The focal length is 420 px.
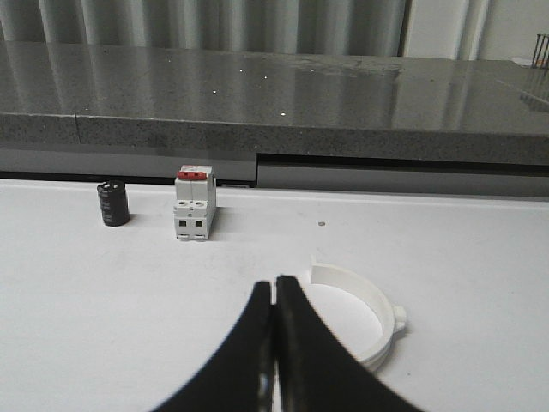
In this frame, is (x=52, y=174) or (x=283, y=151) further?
(x=52, y=174)

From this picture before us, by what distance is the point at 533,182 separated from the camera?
588 mm

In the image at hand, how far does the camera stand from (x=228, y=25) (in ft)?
3.342

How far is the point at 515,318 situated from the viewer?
37.9cm

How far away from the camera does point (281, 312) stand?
0.093m

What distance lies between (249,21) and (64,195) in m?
0.648

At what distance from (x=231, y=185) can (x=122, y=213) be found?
162 mm

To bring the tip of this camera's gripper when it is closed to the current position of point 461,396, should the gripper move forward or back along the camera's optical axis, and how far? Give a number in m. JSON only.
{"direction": "forward", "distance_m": 0.187}

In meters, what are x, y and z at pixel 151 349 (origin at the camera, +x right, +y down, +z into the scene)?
(-0.094, 0.120, 0.333)

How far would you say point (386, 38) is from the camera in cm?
102.4

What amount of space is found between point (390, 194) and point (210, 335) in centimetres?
34.9

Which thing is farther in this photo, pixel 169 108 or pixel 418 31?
pixel 418 31

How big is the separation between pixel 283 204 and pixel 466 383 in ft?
0.992

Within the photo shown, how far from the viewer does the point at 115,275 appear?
41.5cm

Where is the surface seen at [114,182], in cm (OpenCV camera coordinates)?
(-18.2, -1.6, 49.1)

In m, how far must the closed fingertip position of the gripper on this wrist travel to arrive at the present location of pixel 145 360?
0.248

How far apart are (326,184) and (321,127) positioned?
0.093m

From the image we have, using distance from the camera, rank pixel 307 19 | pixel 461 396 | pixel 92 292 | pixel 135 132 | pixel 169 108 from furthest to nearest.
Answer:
pixel 307 19, pixel 169 108, pixel 135 132, pixel 92 292, pixel 461 396

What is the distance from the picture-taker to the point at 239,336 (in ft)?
0.275

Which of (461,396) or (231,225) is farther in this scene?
(231,225)

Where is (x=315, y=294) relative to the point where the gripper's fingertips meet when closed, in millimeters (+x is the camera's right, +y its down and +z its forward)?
(38, 61, 281)

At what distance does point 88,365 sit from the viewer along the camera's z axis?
1.045 ft

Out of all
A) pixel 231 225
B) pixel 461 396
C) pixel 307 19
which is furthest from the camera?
pixel 307 19

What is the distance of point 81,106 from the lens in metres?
0.580

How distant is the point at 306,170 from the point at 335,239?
135mm

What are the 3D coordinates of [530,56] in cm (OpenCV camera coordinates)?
(65.0, -35.1, 106.9)

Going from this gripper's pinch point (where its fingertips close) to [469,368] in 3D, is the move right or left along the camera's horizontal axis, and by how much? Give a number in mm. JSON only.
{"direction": "right", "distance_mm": 149}
